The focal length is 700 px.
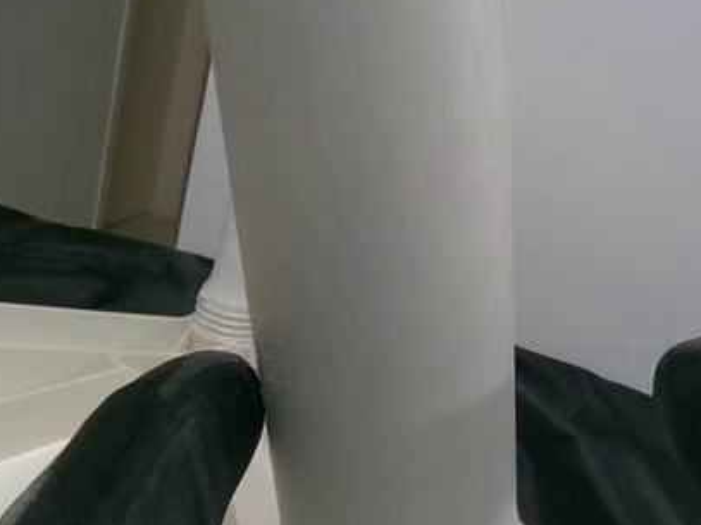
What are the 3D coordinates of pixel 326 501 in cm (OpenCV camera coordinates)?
(-0.3, 3.2, 9.2)

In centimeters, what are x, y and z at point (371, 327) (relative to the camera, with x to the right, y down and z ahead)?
(0.3, 0.8, 8.3)

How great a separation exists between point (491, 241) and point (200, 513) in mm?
46

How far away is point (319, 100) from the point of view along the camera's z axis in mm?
77

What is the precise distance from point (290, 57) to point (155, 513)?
0.048 m

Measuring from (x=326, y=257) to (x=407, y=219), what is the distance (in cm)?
1.0

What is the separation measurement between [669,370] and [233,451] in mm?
58

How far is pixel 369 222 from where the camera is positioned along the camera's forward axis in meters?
0.079

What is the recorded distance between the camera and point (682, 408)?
8.7 centimetres

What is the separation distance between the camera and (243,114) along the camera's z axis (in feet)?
0.273

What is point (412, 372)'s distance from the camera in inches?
3.31

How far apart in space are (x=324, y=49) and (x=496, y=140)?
0.023m

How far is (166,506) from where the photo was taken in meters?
0.068

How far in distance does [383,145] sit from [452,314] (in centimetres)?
2.2

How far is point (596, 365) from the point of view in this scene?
1.934 ft

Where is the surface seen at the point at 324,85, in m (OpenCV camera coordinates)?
(-0.003, -0.019, 0.076)

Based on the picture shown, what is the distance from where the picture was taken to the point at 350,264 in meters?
0.081

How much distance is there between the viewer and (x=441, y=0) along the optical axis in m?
0.075
